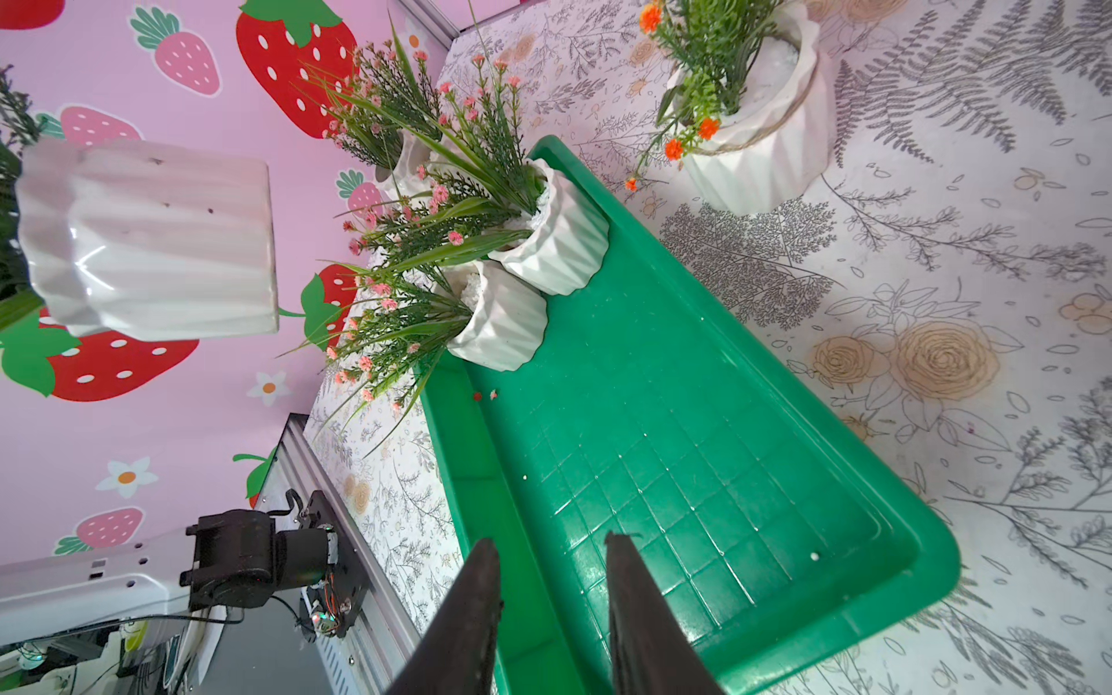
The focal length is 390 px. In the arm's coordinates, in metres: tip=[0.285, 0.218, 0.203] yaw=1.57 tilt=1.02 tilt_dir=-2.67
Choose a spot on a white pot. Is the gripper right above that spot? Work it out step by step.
White pot: at (145, 220)
Going straight down, the gripper lands at: (742, 537)
Error right in the image ≈ -0.150 m
Error up in the image ≈ 0.115 m
Image right, in the arm's axes = (cos(yaw), sin(yaw)) = (cos(1.57), sin(1.57)) = (0.001, 1.000)
Image up, in the arm's axes = (-sin(yaw), cos(yaw)) = (-1.000, 0.001)
Move = error right * image right + error up * image up = -0.150 * (0.001, 1.000) + 0.115 * (-1.000, 0.001) = (-0.115, -0.150) m
New position = tip + move = (0.285, 0.218) + (-0.115, -0.150) = (0.170, 0.068) m
Distance to move = sqrt((-0.115)^2 + (-0.150)^2) = 0.189 m
Lined up (within 0.02 m)? 0.189 >= 0.02, so no
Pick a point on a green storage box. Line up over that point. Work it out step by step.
Green storage box: at (654, 432)
Going straight down, the gripper lands at: (742, 537)
Error right in the image ≈ -0.048 m
Error up in the image ≈ 0.064 m
Image right, in the arm's axes = (cos(yaw), sin(yaw)) = (cos(1.57), sin(1.57)) = (0.001, 1.000)
Image up, in the arm's axes = (-sin(yaw), cos(yaw)) = (-1.000, 0.001)
Move = error right * image right + error up * image up = -0.048 * (0.001, 1.000) + 0.064 * (-1.000, 0.001) = (-0.064, -0.048) m
New position = tip + move = (0.285, 0.218) + (-0.064, -0.048) = (0.221, 0.170) m
Distance to move = sqrt((-0.064)^2 + (-0.048)^2) = 0.080 m
Lined up before moving (within 0.02 m)? 0.080 >= 0.02, so no
